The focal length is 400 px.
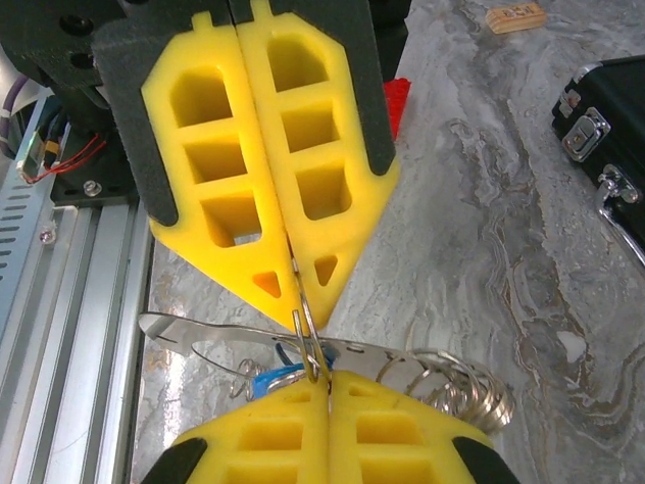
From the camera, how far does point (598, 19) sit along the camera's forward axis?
0.473 m

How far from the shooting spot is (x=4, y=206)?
330 mm

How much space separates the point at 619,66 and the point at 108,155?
43.5cm

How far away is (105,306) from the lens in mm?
287

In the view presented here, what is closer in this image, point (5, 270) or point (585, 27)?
point (5, 270)

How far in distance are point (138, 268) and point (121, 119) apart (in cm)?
25.3

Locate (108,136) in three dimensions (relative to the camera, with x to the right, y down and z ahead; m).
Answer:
(-0.189, -0.094, 0.352)

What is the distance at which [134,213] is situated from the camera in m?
0.331

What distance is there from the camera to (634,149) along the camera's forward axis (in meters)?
0.290

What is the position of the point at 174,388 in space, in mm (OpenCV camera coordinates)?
(-96, 95, 256)

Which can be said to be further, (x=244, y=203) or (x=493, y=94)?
(x=493, y=94)

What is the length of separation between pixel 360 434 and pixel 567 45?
1.743ft

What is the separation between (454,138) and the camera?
0.371 meters

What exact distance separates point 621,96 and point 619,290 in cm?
14.9

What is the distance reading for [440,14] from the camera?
0.479 meters

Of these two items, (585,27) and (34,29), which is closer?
(34,29)

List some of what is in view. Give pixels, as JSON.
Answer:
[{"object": "keyring", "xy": [308, 340]}, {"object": "blue-headed key", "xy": [268, 379]}, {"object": "flat metal tag", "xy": [191, 333]}]

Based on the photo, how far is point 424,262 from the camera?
30.3 centimetres
